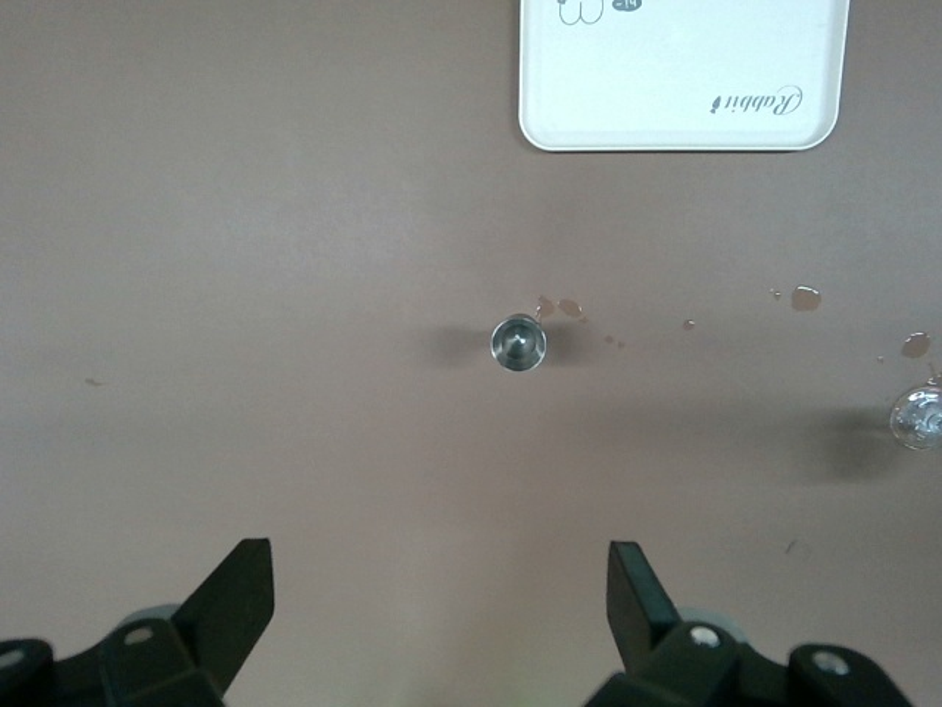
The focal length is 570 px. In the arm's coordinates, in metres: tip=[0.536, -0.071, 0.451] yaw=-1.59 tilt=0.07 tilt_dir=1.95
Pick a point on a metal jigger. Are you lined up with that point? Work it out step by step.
Metal jigger: pixel (518, 339)
Where the gripper would land: (494, 368)
Gap right in the image ≈ 0.025 m
Gap up in the image ≈ 0.040 m
Image right, in the arm's axes = (cos(yaw), sin(yaw)) = (cos(-1.59), sin(-1.59)) = (-0.019, -1.000)
Image up, in the arm's axes = (-sin(yaw), cos(yaw)) = (1.000, -0.019)
Move = gap right * image right + gap up * image up = 0.025 * (-0.019, -1.000) + 0.040 * (1.000, -0.019) = (0.040, -0.026) m
Goal = tip + move = (0.536, -0.071) + (0.040, -0.026) = (0.576, -0.097) m
Length of the move = sqrt(0.040^2 + (-0.026)^2) = 0.048 m
Lined up (within 0.02 m)? 0.048 >= 0.02, so no
